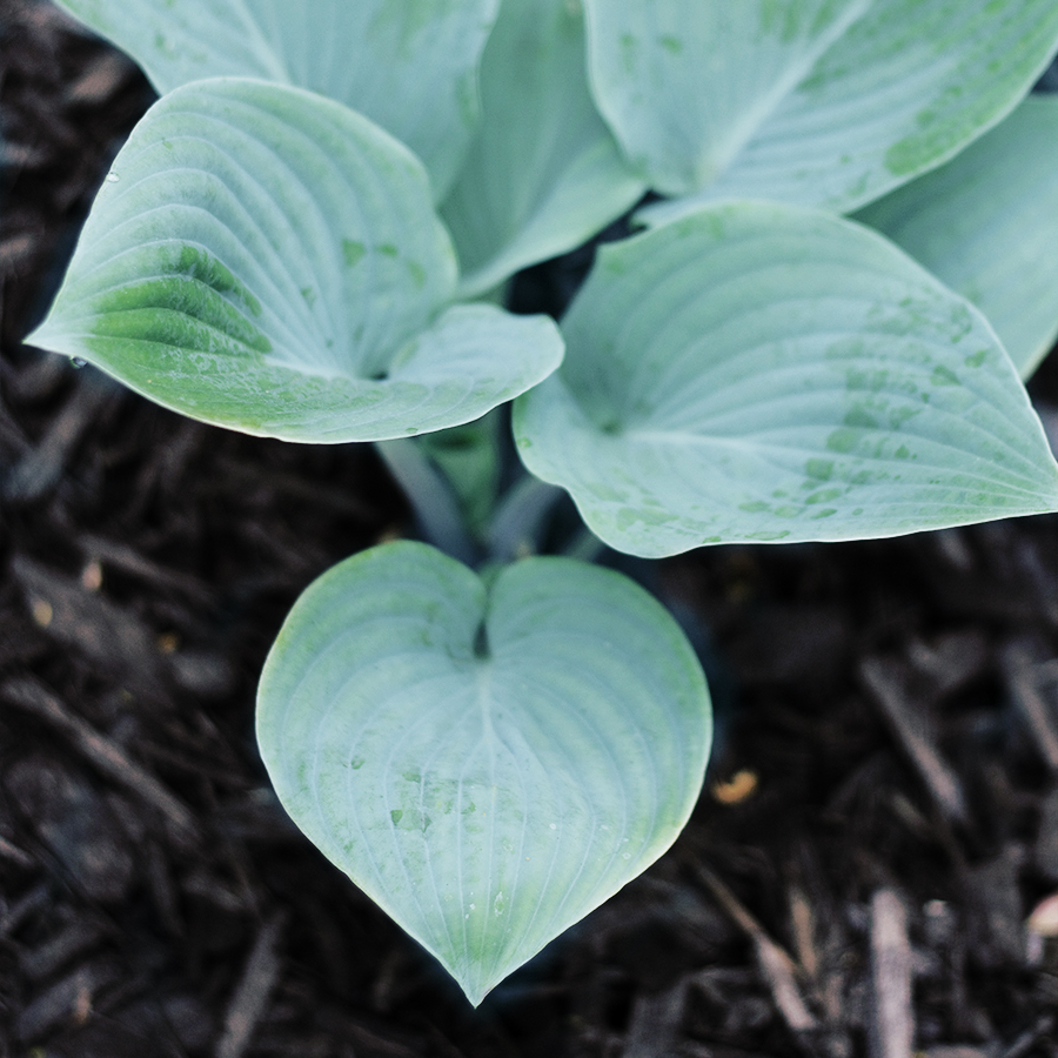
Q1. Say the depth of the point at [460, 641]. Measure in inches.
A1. 14.1 inches.

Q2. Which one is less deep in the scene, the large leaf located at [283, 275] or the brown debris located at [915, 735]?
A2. The large leaf.

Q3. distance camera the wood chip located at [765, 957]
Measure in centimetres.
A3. 39.8 centimetres.

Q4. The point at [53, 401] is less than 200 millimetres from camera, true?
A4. No.

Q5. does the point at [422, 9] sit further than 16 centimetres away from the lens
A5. Yes.

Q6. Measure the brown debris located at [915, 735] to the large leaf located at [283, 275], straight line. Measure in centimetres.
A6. 22.4 centimetres.

